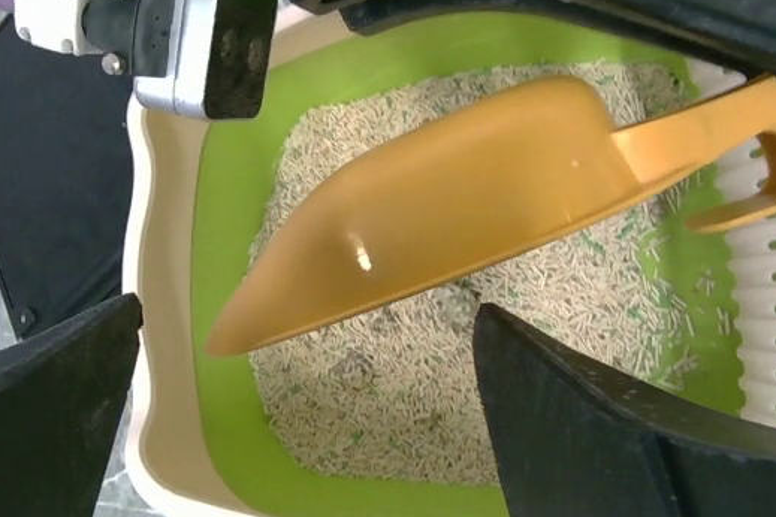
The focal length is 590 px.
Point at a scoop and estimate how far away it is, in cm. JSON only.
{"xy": [528, 166], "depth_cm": 10.9}
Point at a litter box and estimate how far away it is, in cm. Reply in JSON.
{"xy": [208, 465], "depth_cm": 31.5}
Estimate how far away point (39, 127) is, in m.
0.492
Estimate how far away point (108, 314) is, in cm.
13.4
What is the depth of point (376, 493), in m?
0.337
